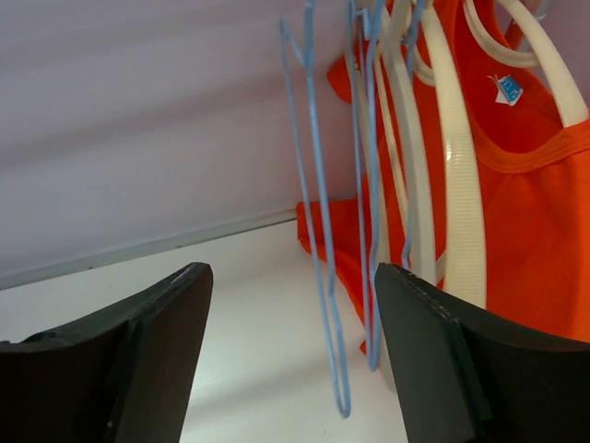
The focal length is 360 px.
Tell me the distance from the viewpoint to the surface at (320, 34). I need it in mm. 437
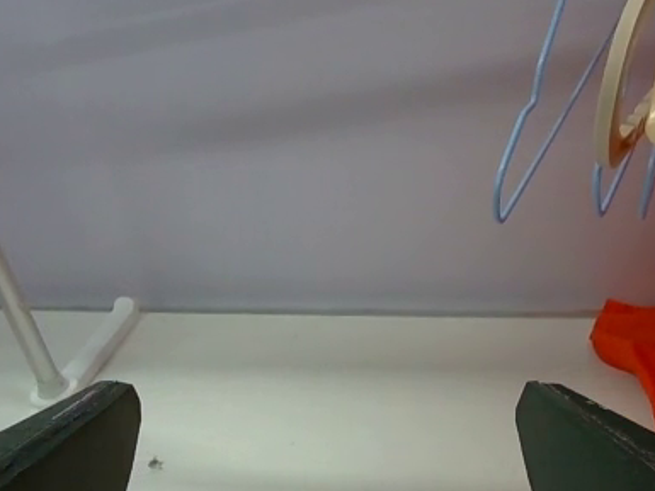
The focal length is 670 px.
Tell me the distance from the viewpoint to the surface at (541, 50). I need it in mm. 654
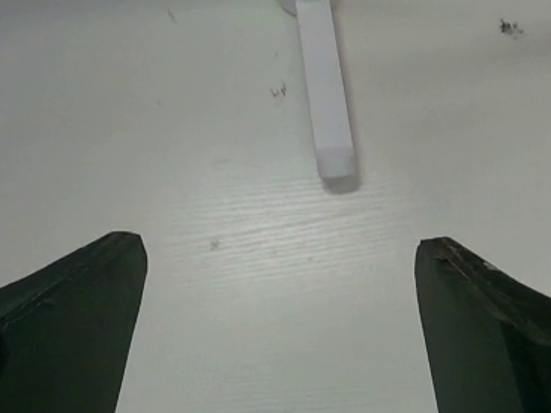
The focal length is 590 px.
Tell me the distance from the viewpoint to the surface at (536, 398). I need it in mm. 75
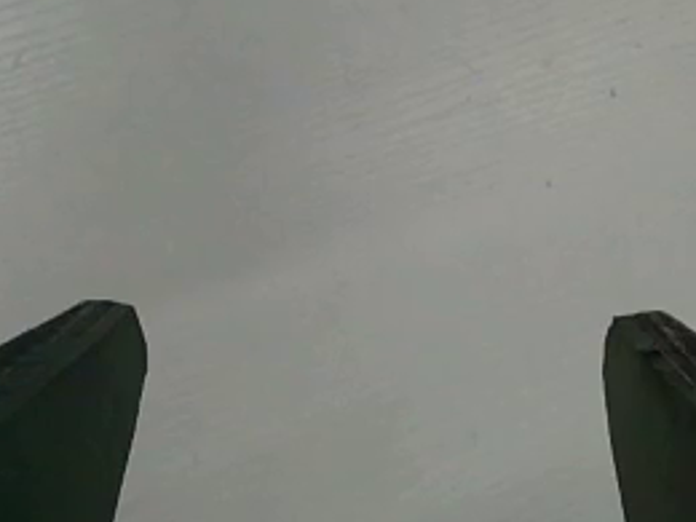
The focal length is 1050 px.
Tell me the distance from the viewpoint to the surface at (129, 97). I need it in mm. 296
